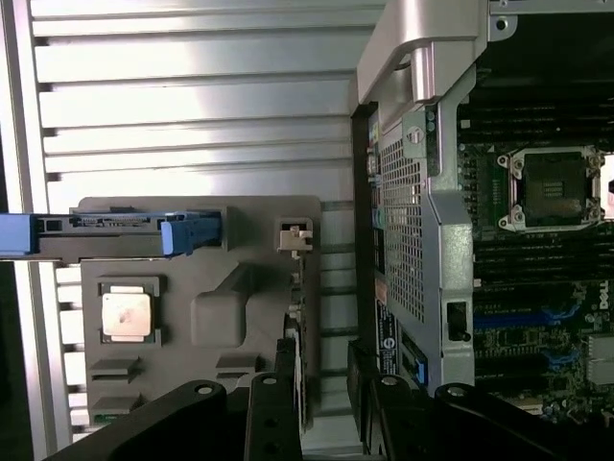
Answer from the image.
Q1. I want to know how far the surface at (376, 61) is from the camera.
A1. about 23.0 cm

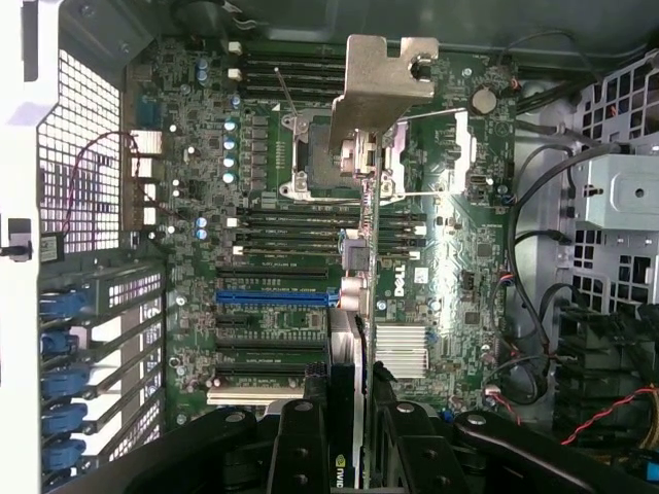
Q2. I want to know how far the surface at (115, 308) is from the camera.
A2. about 24.4 cm

